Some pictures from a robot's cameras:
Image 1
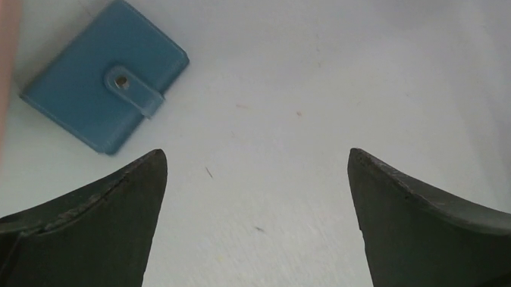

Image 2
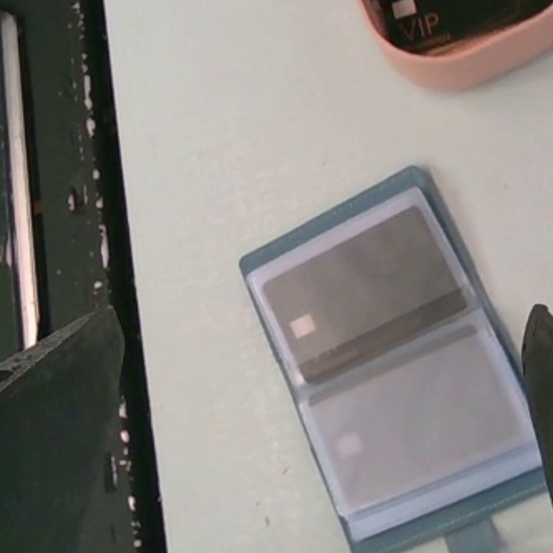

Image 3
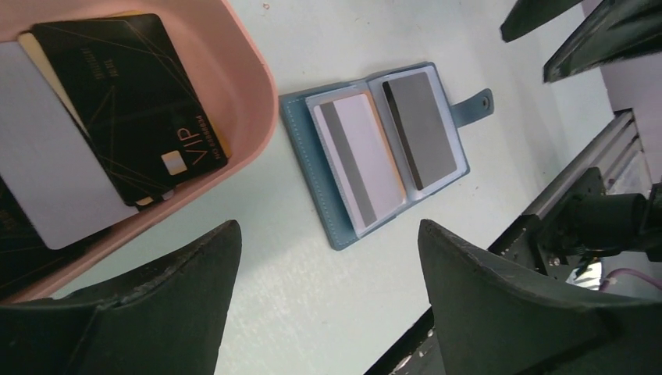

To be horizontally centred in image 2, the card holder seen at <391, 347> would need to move left.
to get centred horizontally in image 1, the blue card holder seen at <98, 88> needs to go right.
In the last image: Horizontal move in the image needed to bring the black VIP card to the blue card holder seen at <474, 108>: right.
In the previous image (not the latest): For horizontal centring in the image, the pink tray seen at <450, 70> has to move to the left.
